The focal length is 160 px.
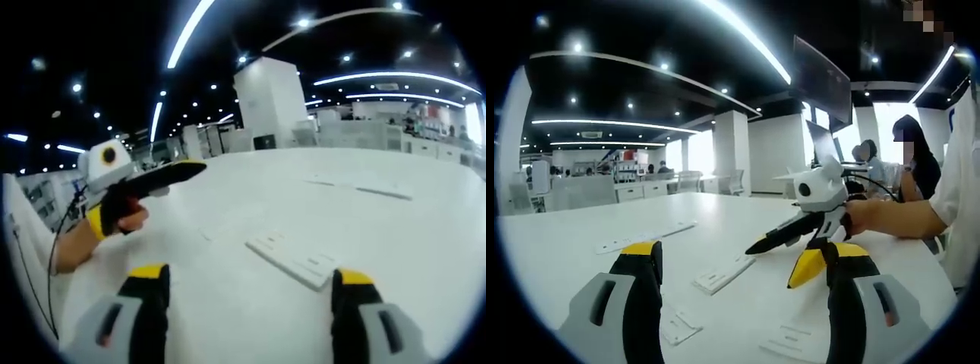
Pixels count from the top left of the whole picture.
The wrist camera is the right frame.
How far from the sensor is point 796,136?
4539 mm

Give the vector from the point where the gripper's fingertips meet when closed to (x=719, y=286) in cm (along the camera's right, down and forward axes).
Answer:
(-2.8, 9.4, 5.5)

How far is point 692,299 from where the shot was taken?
0.149 m

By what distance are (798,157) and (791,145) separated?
1.295 ft

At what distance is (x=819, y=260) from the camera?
14.2 cm

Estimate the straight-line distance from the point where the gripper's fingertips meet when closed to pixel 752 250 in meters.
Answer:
0.161

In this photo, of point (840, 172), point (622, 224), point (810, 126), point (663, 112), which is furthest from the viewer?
point (663, 112)

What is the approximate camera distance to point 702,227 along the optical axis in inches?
16.70

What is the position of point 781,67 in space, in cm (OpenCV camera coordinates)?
(62.6, -179.3, 209.3)

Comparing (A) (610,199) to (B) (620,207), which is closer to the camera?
(B) (620,207)

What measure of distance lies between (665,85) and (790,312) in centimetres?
388.2

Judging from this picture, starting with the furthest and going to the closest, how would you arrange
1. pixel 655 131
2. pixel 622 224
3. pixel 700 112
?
1. pixel 655 131
2. pixel 700 112
3. pixel 622 224

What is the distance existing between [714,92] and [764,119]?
2191mm

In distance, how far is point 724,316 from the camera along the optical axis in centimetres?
12.4

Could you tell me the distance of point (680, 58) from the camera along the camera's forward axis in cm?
205.2

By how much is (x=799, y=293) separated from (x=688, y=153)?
609.6 centimetres

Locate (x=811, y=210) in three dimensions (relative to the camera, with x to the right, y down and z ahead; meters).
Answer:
(0.117, 0.055, 0.251)

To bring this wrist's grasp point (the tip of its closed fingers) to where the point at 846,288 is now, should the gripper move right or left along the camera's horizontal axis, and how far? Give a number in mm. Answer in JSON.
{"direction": "right", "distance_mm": 56}

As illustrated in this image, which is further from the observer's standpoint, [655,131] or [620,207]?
[655,131]

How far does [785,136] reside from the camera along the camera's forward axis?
15.436 feet

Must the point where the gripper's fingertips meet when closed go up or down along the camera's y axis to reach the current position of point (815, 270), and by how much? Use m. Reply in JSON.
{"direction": "down", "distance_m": 0.045}

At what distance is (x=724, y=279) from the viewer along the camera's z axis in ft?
0.638

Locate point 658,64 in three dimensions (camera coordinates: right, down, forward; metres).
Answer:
(-1.458, -1.975, 1.972)

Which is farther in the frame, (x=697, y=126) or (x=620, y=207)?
(x=697, y=126)

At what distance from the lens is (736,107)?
4.277 meters

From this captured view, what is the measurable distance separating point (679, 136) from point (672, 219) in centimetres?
591.8

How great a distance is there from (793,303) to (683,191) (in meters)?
2.433
